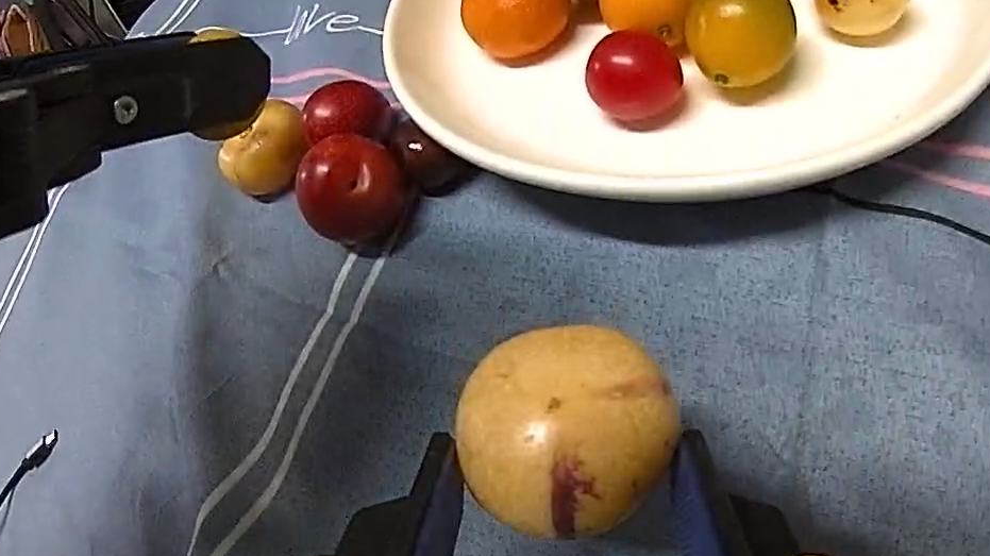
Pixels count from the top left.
Input: Tell me the width of the pale tan fruit in the real world. Report lengths in mm. Tell me briefly.
Output: 40 mm or so.
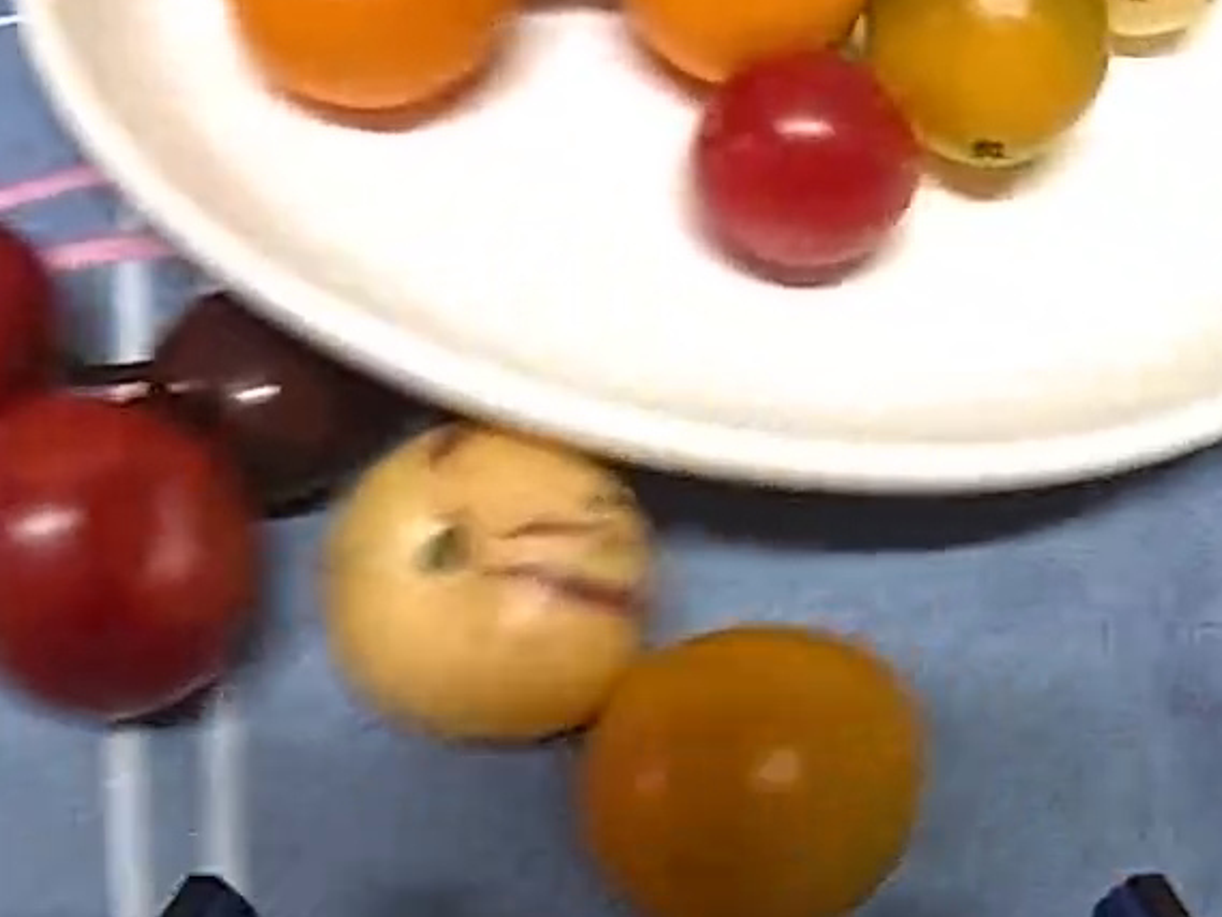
Input: Tell me the width of the pale fruit at (490, 587) in the real world. Report lengths in mm. Tell me briefly.
Output: 40 mm or so.
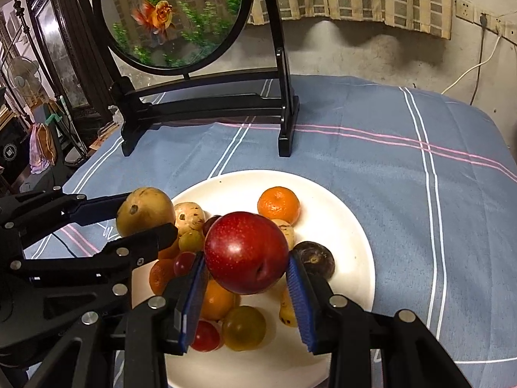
Input: Tell me the width of the red apple in the real world. Report lengths in mm. Tell me briefly.
Output: 41 mm or so.
